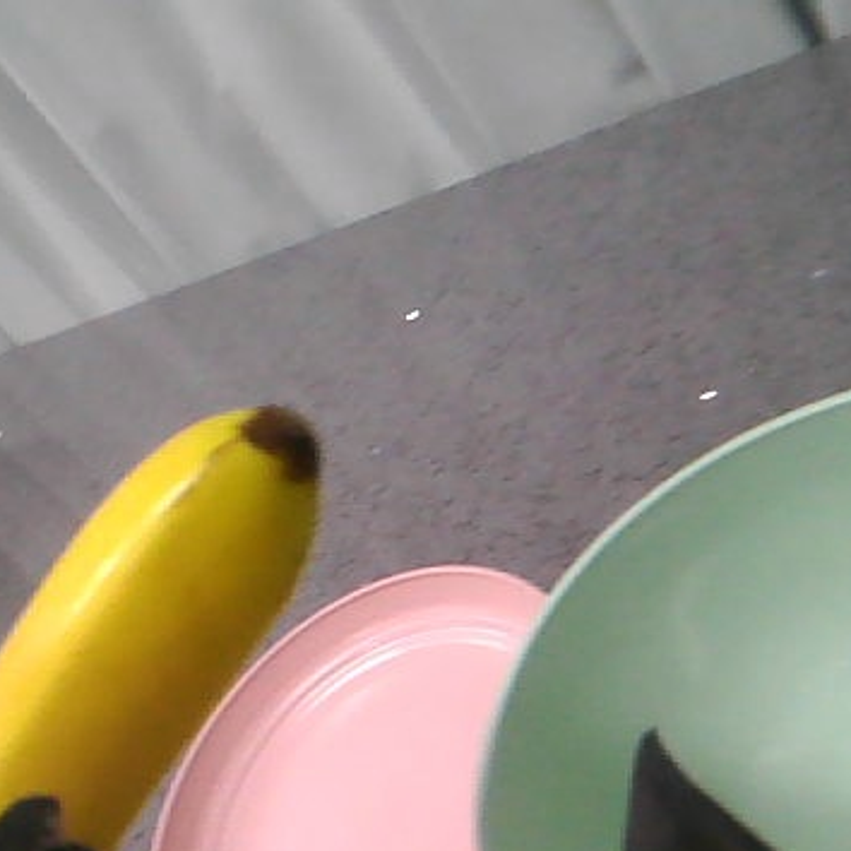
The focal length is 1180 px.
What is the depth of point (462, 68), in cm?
72.6
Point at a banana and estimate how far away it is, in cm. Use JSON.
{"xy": [167, 590], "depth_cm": 20.6}
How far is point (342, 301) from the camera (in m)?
0.784
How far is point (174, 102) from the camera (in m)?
0.835
